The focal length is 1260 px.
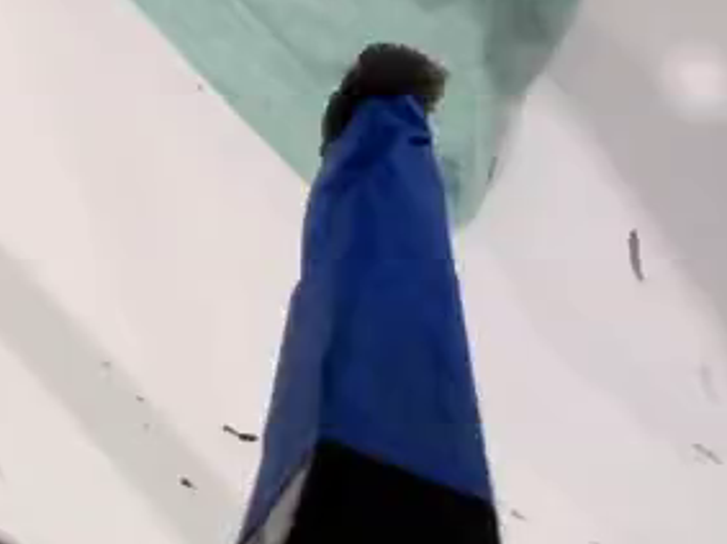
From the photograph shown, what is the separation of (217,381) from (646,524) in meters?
0.115

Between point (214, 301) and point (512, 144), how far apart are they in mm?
100

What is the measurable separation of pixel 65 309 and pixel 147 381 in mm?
32

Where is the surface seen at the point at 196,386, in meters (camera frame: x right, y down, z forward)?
(-0.044, 0.030, 0.337)

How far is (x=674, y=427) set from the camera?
267 mm

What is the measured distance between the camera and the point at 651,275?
0.253 metres

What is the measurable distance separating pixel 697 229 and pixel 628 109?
0.027m

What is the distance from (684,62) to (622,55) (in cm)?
1.1

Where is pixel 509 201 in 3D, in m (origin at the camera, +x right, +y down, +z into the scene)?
(0.030, -0.015, 0.259)

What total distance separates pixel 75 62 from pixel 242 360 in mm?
87

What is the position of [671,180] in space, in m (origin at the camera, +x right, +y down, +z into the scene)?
(0.059, -0.018, 0.241)

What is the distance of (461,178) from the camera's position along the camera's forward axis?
0.856 ft

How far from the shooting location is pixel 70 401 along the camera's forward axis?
14.57 inches

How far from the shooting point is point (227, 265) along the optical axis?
0.311 m

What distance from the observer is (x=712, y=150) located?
235 millimetres

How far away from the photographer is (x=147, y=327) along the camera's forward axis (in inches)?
13.30

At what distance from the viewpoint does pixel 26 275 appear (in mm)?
355

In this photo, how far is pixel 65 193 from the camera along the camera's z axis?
1.091 ft
